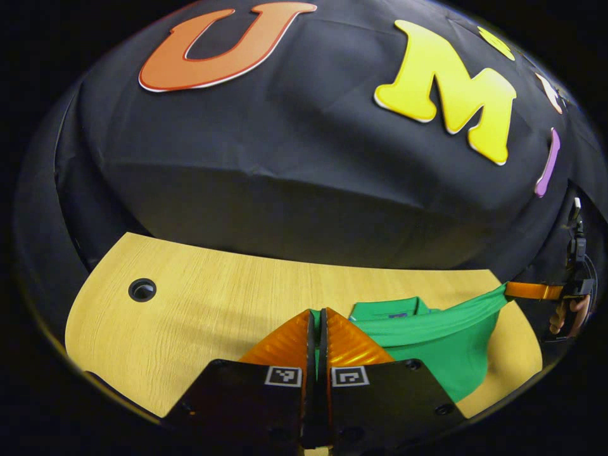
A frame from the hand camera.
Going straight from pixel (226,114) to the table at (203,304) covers 30.0 cm.
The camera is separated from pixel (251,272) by 32.3 cm.
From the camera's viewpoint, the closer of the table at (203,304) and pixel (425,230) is the table at (203,304).
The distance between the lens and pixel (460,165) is 26.7 cm.
